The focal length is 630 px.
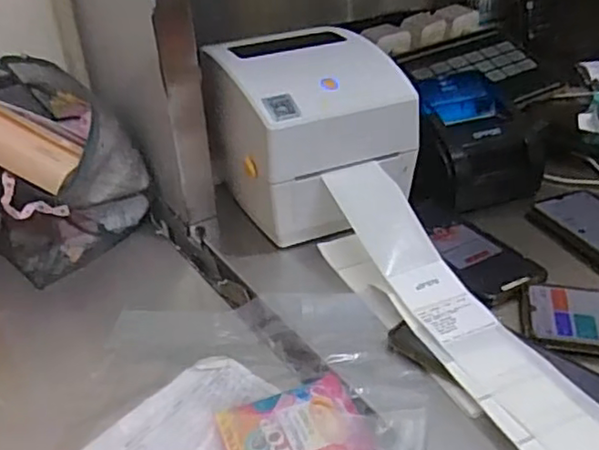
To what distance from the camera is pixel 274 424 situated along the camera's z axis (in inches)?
18.46

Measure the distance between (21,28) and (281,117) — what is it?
0.414 meters

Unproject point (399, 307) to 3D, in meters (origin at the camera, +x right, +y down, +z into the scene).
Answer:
(0.086, 0.072, 0.542)

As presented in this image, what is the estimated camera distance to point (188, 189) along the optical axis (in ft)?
2.269

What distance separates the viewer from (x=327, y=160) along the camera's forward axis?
0.625 m

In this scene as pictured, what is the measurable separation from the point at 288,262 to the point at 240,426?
0.727 ft

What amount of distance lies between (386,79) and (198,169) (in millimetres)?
221

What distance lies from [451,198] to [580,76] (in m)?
0.558

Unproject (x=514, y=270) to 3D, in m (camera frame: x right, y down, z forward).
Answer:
(0.207, 0.044, 0.603)

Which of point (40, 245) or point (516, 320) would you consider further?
point (40, 245)

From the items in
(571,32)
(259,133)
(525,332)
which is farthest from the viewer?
(571,32)

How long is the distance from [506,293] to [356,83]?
10.01 inches

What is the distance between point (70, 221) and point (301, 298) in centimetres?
29.2

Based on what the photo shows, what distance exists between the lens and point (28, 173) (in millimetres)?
621

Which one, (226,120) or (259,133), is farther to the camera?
(226,120)

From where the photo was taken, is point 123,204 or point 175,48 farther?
point 123,204

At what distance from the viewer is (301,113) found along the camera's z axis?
23.53 inches

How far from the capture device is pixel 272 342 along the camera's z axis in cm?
57.4

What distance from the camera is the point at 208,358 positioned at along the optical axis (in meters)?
0.540

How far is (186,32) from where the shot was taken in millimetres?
618

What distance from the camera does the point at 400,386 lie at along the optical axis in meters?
0.488

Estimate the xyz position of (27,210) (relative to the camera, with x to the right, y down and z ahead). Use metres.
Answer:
(-0.280, -0.014, 0.643)

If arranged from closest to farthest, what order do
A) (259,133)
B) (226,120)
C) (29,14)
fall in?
(259,133) < (226,120) < (29,14)
